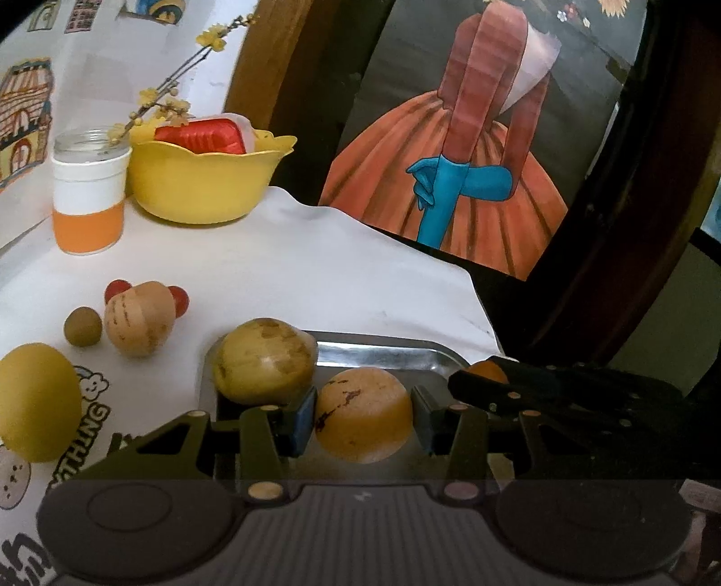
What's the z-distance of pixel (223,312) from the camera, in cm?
25
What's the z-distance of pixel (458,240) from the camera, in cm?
78
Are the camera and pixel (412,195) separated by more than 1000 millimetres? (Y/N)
N
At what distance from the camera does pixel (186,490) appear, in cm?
5
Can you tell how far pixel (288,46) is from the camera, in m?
0.35
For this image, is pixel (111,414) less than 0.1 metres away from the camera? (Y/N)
N
